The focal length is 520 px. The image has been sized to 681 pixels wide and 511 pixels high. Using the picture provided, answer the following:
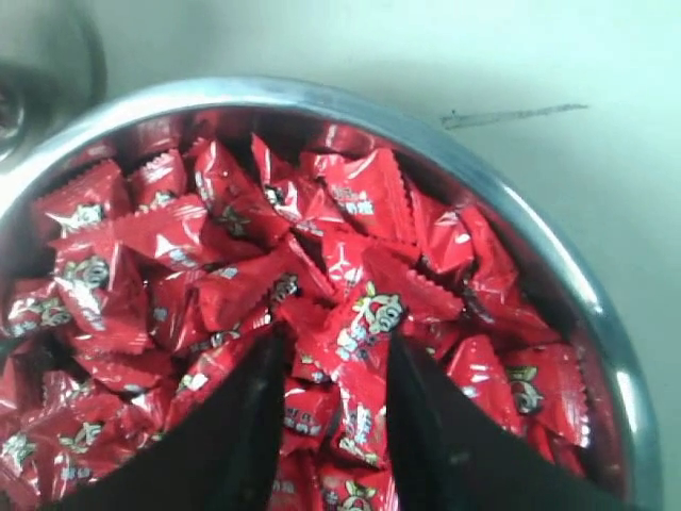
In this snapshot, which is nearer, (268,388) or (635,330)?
(268,388)

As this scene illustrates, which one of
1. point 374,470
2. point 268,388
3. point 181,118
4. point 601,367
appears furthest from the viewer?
point 374,470

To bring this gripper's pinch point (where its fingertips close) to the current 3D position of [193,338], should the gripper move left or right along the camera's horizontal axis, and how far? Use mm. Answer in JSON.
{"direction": "left", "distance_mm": 46}

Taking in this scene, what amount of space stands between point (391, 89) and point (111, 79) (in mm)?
105

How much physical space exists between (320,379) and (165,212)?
0.072 m

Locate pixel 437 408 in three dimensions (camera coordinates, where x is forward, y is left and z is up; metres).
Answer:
(0.084, -0.016, -0.028)

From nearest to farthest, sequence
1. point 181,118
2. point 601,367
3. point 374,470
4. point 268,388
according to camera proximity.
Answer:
point 268,388 < point 601,367 < point 181,118 < point 374,470

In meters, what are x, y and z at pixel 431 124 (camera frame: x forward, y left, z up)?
(0.170, -0.030, 0.035)

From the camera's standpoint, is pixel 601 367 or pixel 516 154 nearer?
pixel 601 367

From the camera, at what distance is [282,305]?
16.2cm

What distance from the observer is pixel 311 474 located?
0.180m

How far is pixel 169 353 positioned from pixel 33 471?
0.075 m

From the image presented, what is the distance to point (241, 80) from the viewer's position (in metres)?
0.144

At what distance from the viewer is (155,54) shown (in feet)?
0.625

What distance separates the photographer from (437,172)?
138 mm

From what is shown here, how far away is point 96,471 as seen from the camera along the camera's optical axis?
0.180m

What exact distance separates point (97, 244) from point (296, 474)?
101 millimetres

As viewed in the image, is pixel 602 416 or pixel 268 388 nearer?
pixel 268 388

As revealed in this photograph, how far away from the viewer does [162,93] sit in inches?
5.92

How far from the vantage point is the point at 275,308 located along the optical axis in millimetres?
170

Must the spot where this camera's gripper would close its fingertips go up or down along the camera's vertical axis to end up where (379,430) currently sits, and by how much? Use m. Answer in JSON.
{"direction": "down", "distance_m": 0.031}

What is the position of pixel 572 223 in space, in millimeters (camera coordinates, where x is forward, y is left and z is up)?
(164, -72, 3)

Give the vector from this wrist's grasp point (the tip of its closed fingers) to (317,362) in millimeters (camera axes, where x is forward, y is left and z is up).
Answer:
(41, 6, -8)

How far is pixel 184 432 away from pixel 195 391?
3.34 inches

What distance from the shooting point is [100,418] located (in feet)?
0.570

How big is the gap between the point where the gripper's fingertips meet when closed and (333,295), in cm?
4.8
